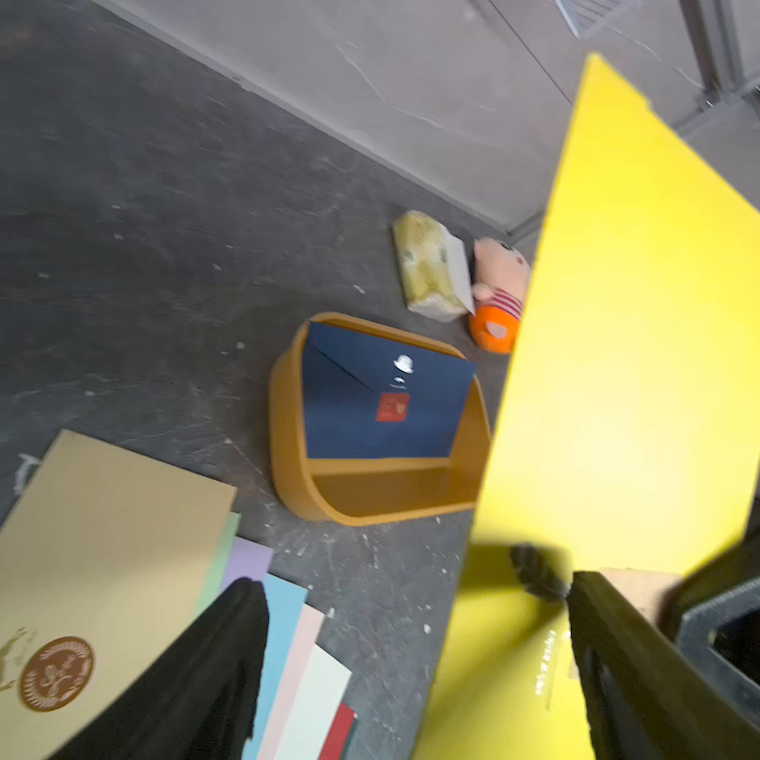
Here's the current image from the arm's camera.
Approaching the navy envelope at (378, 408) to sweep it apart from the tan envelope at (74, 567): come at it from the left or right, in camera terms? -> Left
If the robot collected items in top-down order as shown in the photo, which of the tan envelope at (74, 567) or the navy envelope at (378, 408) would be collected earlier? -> The navy envelope
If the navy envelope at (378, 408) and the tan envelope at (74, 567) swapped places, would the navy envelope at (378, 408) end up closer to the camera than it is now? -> Yes
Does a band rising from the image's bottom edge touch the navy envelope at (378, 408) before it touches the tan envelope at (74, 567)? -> No
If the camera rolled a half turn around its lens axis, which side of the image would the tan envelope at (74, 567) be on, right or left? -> Right
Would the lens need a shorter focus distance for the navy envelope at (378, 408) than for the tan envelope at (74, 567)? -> No
